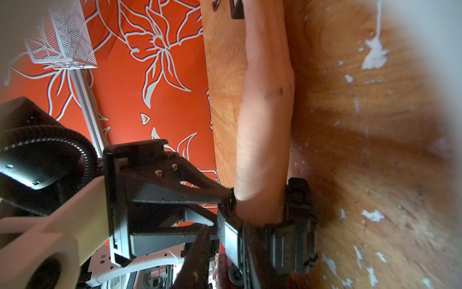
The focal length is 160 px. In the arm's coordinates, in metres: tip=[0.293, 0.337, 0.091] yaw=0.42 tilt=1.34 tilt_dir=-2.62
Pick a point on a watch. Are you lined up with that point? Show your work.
Watch: at (297, 225)
Going straight down, the gripper lands at: (279, 220)
Gap right in the image ≈ 0.006 m
Gap up in the image ≈ 0.001 m
Image right, in the arm's axes = (cos(yaw), sin(yaw)) = (cos(0.42), sin(0.42)) = (0.913, 0.408)
Image up, in the arm's axes = (-sin(yaw), cos(yaw)) = (-0.408, 0.913)
Move = gap right × image right + gap up × image up = 0.006 × (0.913, 0.408) + 0.001 × (-0.408, 0.913) = (0.005, 0.003) m
New position = tip + move = (0.293, 0.337) + (0.005, 0.003) = (0.298, 0.340) m
Length of the move = √(0.005² + 0.003²) = 0.006 m
Lined up (within 0.02 m)? 0.006 < 0.02, so yes
